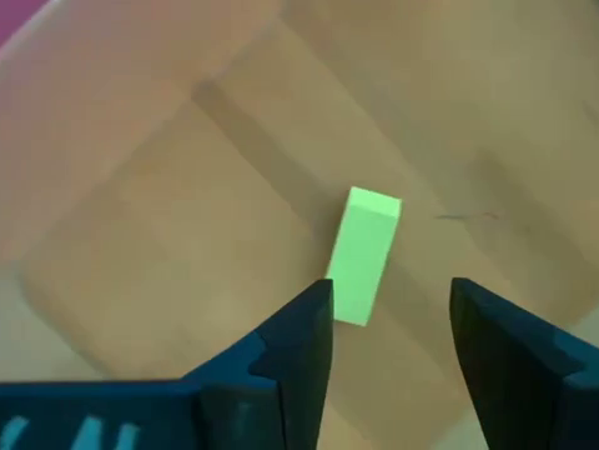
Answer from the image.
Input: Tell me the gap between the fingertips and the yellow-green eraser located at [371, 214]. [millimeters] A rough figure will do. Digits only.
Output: 45
